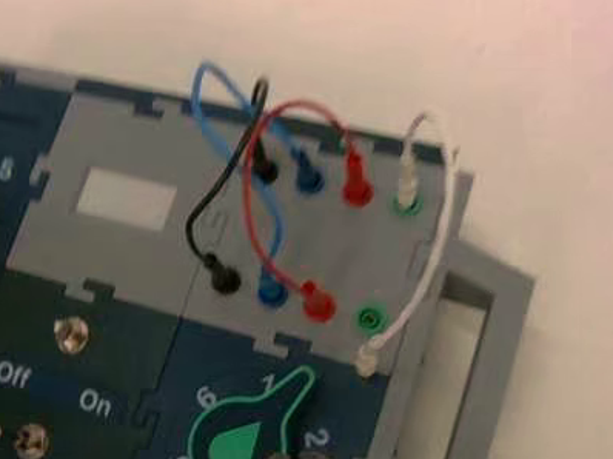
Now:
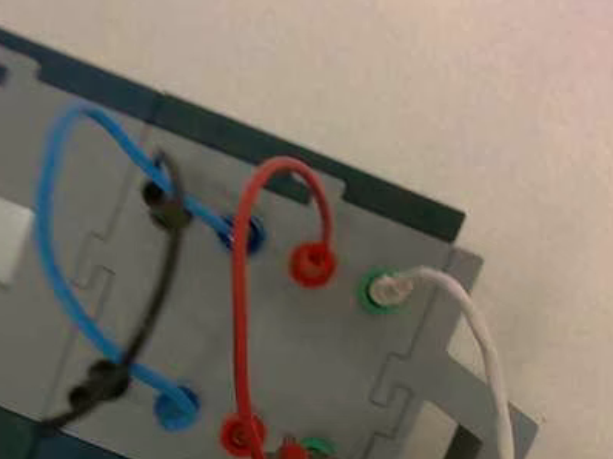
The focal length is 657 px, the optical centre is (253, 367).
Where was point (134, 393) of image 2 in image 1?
[244, 287]
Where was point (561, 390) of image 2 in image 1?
[587, 325]
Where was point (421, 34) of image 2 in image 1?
[432, 96]
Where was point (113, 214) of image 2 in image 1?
[227, 181]
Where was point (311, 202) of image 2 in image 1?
[353, 156]
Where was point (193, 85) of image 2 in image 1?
hidden
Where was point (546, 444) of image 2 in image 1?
[583, 370]
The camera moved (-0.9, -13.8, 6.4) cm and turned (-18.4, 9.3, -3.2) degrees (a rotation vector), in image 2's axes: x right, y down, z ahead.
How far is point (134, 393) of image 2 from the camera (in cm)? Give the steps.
Same point in image 1: (244, 287)
Lens distortion: small
Without the rotation = (244, 287) rotated by (18.4, -9.3, 3.2) degrees = (140, 49)
Shift in y = 49 - 393 = -344 px
Pixels from centre = 49 - 367 = -318 px
Depth = (focal length * move down - pixels from centre * move ahead) / shift = (657 * (-13.8) - (-318) * 6.4) / (-344) = (-9066.6 - (-2035.2)) / (-344) = -7031.4 / (-344) = 20.4 cm
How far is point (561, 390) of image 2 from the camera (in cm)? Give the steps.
Same point in image 1: (587, 325)
Lens distortion: small
Without the rotation = (587, 325) rotated by (18.4, -9.3, 3.2) degrees = (487, 128)
Shift in y = 128 - 390 = -262 px
Pixels from centre = 128 - 367 = -239 px
Depth = (focal length * move down - pixels from centre * move ahead) / shift = (657 * (-13.8) - (-239) * 6.4) / (-262) = (-9066.6 - (-1529.6)) / (-262) = -7537 / (-262) = 28.8 cm
